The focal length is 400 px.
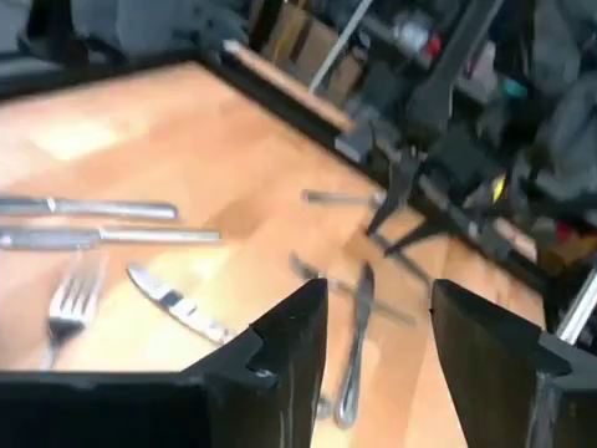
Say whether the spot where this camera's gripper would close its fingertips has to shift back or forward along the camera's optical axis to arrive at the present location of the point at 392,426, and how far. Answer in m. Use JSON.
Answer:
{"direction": "forward", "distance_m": 0.248}

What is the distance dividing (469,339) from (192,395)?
0.06m

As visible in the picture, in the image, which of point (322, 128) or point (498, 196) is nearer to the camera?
point (498, 196)

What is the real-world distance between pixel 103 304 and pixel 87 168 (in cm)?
16.6

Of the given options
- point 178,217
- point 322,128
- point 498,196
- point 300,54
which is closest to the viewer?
point 498,196

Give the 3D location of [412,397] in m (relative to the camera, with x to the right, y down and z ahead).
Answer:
(0.113, 0.172, 0.388)

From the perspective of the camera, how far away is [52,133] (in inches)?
17.61

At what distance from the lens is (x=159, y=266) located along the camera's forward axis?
0.38m

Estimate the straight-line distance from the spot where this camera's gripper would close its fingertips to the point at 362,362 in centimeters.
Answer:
31.4

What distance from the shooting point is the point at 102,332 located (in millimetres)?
319

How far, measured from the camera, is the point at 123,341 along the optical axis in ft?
1.05

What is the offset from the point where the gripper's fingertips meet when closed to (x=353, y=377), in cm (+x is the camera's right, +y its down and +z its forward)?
(3.3, 12.5, 26.8)

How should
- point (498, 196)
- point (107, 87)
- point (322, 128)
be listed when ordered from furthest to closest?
1. point (322, 128)
2. point (107, 87)
3. point (498, 196)

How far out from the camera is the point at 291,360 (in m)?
0.07

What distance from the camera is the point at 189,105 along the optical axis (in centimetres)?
60.1

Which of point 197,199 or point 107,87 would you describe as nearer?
point 197,199

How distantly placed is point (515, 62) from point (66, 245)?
437mm

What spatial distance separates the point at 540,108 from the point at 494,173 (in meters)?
0.07

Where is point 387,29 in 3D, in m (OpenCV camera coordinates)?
(0.208, -0.453, 0.924)

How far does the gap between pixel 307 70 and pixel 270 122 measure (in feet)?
9.44

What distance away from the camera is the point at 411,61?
897 millimetres

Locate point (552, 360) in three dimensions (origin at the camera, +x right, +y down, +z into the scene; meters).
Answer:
(0.040, 0.021, 0.060)

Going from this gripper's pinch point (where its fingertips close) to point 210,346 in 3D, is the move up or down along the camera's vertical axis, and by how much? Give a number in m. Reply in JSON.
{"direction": "down", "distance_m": 0.083}

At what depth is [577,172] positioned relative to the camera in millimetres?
327

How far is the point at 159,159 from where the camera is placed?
488 mm

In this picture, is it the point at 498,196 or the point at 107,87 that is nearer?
the point at 498,196

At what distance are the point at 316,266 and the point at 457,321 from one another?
1.269 ft
